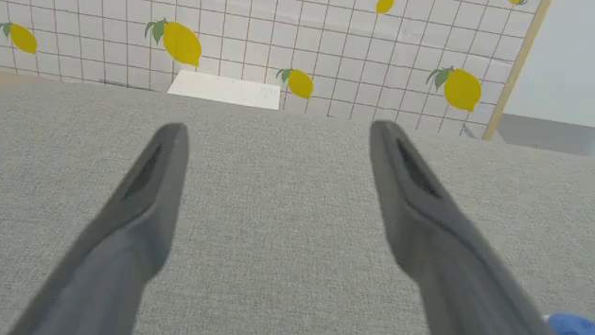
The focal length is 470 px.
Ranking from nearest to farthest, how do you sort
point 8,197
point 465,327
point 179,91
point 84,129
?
point 465,327 → point 8,197 → point 84,129 → point 179,91

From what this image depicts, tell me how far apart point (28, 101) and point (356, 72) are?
0.677 metres

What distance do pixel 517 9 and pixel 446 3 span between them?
138 mm

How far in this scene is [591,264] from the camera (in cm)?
34.2

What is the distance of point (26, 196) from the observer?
0.990 feet

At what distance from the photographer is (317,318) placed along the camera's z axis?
265 millimetres

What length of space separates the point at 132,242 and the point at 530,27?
39.08 inches

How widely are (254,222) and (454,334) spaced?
0.251 metres

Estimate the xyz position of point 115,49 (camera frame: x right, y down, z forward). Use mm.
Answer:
(-385, -249, 921)

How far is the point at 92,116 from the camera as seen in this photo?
1.290 ft

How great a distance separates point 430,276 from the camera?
7.8cm

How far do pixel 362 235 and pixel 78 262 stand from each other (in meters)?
0.263

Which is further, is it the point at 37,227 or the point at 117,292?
the point at 37,227

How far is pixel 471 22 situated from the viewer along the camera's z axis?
2.920 feet

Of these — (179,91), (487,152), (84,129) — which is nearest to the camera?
(84,129)

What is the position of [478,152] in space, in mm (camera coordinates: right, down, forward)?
(175, -16, 462)

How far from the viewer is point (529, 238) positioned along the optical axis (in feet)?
1.160

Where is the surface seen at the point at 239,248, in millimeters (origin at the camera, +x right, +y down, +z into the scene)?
(-37, 50, 295)

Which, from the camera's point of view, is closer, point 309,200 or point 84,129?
point 309,200

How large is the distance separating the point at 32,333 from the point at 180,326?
0.646ft

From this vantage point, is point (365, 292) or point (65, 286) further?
point (365, 292)

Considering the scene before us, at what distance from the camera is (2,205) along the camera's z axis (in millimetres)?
292

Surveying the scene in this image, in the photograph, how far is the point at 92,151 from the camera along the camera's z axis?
1.146ft
